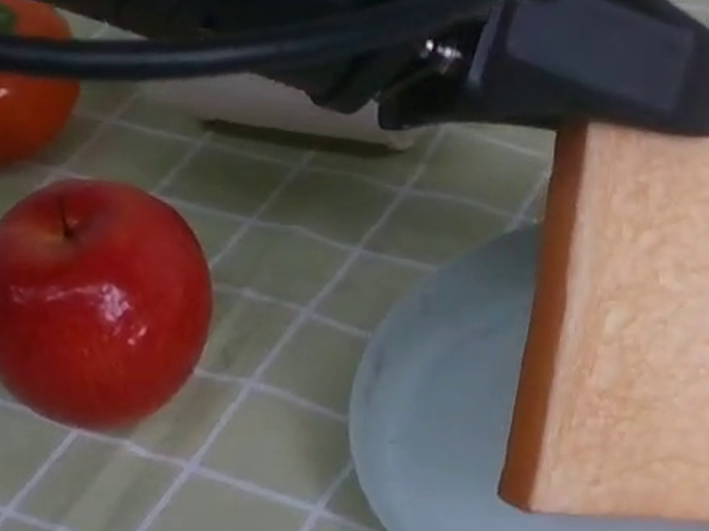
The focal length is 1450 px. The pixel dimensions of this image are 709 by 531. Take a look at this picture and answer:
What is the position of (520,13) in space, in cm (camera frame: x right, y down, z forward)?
(3.4, -5.1, 30.1)

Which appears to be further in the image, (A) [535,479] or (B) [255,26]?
(A) [535,479]

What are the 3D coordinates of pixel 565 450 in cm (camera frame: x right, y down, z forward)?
(5.0, 4.4, 34.7)

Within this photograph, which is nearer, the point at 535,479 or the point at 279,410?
the point at 535,479

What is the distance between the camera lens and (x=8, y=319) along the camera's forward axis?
0.451 metres

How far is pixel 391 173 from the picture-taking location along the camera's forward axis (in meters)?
0.582

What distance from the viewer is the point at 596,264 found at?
0.339m

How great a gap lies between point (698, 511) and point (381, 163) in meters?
0.262

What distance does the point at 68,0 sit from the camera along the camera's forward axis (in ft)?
0.975

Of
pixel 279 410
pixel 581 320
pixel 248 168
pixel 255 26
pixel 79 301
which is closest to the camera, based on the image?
pixel 255 26

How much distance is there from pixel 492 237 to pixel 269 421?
0.387 feet

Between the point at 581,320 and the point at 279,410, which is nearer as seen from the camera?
the point at 581,320

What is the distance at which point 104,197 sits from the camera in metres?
0.473

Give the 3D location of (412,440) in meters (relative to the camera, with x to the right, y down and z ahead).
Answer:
(0.018, 0.056, 0.465)

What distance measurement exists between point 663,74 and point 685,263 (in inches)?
1.86

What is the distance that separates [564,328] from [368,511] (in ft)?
0.436

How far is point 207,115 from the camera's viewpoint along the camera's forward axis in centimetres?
59.4

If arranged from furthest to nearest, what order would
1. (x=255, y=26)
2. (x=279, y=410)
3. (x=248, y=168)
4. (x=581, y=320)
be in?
1. (x=248, y=168)
2. (x=279, y=410)
3. (x=581, y=320)
4. (x=255, y=26)

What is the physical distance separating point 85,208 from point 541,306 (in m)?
0.180

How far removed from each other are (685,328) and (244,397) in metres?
0.191

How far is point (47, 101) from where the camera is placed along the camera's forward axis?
0.597m

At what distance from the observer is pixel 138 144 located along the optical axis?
61.8 cm

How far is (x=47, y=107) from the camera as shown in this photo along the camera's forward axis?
600 millimetres
